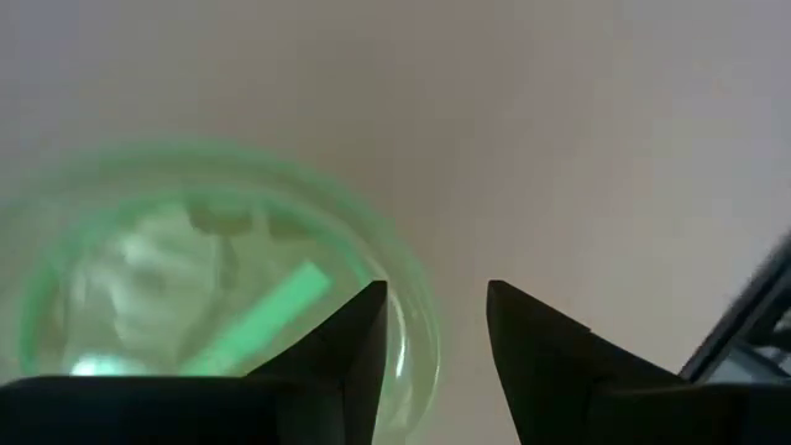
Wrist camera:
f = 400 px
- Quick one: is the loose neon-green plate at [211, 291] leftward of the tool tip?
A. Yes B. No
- A
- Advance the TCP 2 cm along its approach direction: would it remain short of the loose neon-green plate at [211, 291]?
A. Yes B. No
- A
